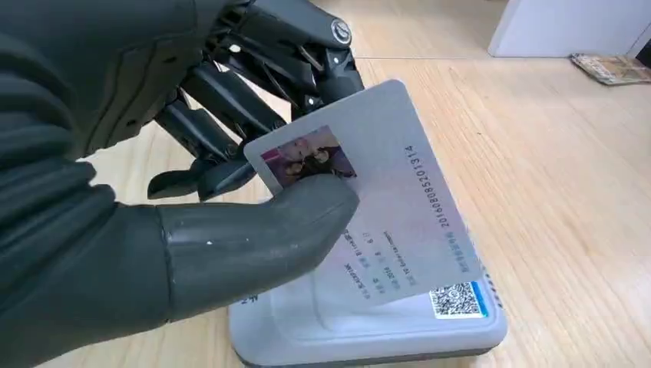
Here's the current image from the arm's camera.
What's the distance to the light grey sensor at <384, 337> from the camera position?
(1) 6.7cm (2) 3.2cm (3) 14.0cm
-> 3
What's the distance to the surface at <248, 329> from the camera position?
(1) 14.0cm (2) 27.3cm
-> 1
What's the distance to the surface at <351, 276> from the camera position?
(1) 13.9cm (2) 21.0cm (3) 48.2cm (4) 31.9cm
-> 1
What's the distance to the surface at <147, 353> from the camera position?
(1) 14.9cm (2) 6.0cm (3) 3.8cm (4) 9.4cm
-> 1
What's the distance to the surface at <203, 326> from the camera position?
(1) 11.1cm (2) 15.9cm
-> 2
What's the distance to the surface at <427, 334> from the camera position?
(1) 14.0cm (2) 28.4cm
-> 1
